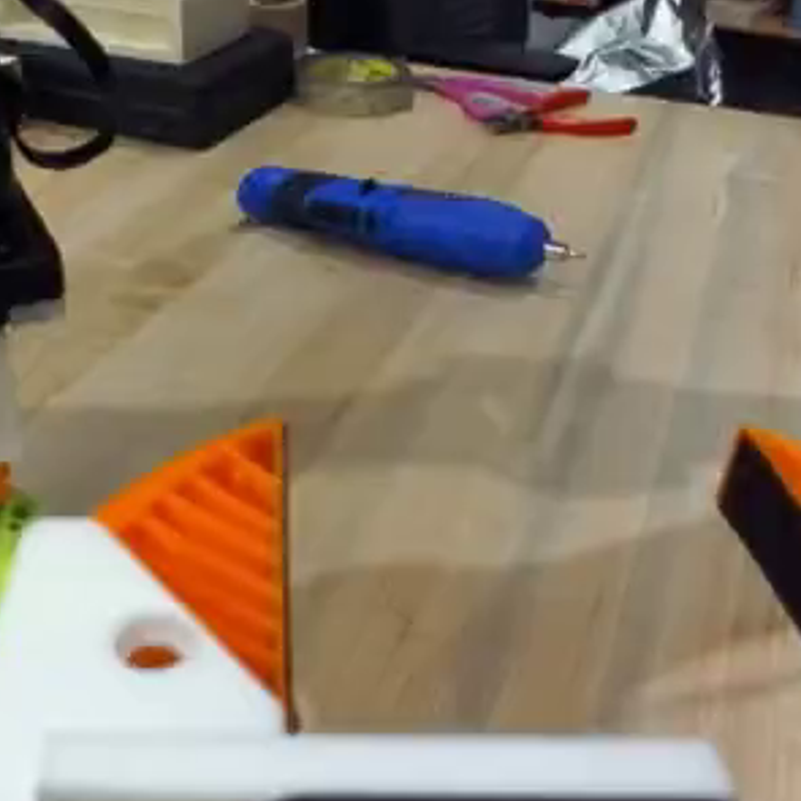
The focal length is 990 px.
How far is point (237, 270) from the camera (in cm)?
61.8
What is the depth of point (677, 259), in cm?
63.8
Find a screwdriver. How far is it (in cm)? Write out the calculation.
Position in the image: (392, 221)
Endpoints: (240, 189), (568, 255)
Size in the image = √((568 − 240)² + (255 − 189)²) = 335 px
Real size ≈ 21.6 cm
Depth = focal length × real size ÷ size in the image = 990 × 21.6 ÷ 335 = 63.8 cm
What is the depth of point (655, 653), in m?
0.366
